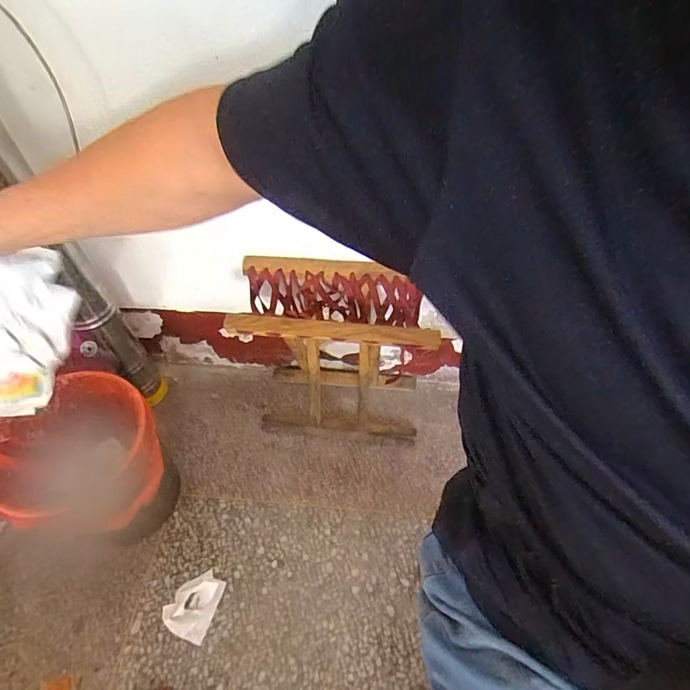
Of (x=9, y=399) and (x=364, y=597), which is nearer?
(x=9, y=399)

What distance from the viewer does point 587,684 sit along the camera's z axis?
29.7 centimetres

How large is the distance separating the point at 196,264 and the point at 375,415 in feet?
1.57

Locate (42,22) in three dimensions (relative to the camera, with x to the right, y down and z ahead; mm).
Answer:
(-360, -383, 535)

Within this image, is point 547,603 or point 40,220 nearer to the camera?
point 547,603

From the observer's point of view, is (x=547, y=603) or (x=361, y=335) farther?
(x=361, y=335)

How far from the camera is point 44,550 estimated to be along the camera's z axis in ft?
2.61

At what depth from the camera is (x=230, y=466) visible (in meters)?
0.92

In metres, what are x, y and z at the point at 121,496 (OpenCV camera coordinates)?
(-0.346, 0.235, 0.675)

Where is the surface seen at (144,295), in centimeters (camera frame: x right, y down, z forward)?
(-40.7, -10.0, 89.6)

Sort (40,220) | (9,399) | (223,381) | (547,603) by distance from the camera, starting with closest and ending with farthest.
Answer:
(547,603)
(40,220)
(9,399)
(223,381)

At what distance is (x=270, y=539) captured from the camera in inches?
32.06

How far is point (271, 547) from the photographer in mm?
806

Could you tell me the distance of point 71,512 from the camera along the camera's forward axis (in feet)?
2.09

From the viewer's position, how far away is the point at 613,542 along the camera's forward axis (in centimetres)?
25.3

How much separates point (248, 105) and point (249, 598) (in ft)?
2.48

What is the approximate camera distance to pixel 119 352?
88.8 centimetres

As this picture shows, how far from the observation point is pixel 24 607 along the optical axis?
754mm

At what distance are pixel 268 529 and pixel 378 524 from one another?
0.21m

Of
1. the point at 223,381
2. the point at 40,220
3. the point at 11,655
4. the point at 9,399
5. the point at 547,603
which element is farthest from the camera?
the point at 223,381

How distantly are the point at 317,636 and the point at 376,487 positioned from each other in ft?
0.91

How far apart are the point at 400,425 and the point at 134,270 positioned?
0.62 m

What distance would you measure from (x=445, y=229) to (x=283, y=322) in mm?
430
